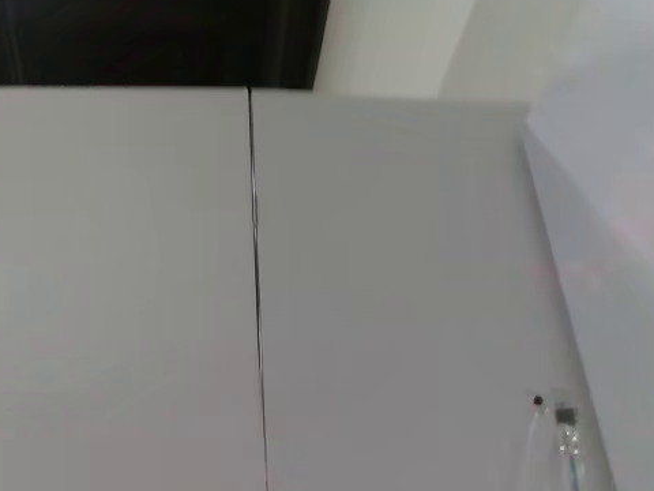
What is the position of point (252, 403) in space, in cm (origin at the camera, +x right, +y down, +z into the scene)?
(-7.5, 15.9, 83.6)

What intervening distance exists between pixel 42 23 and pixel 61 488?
2.001 metres

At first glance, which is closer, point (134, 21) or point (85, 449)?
point (85, 449)

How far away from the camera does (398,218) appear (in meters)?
0.896

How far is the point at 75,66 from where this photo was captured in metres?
2.625

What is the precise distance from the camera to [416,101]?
3.111ft

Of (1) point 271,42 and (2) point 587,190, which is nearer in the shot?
(2) point 587,190

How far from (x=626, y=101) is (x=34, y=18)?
2129 mm

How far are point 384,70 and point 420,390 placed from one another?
0.949 metres

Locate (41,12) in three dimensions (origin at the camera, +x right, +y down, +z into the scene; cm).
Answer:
(-82.4, -67.3, 244.4)

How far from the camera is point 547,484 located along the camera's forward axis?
0.834m

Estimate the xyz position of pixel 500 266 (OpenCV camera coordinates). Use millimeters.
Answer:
(190, 23, 896)

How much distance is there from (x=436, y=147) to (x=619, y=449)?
1.221 feet

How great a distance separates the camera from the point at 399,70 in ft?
5.094

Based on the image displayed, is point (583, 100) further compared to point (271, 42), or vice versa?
point (271, 42)

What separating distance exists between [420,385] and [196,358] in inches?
9.03

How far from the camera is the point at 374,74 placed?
1.739 metres

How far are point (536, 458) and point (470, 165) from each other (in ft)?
1.069

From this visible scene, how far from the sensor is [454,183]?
91.9cm

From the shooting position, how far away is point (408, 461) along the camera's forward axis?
83.4 centimetres

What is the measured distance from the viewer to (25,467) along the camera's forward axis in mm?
786
